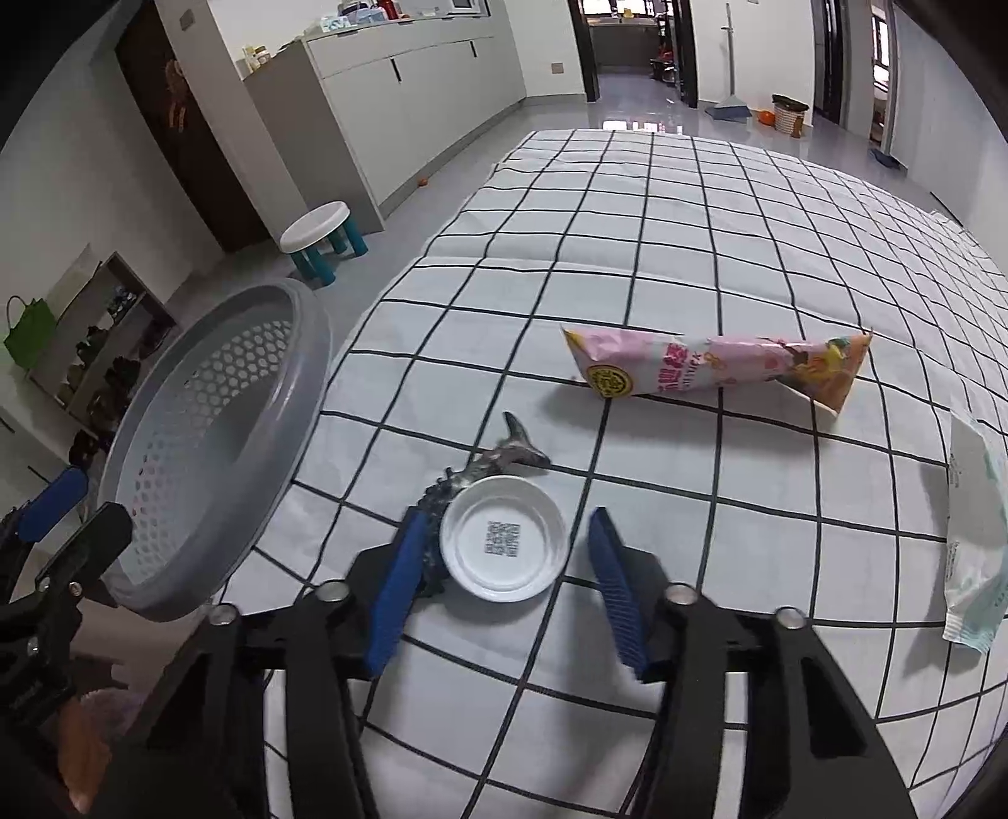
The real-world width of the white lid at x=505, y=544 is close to 39 mm.
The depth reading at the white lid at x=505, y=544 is 122 mm.
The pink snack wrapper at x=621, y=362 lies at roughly 132 mm from the camera.
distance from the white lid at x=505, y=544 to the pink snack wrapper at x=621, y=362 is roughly 74 mm
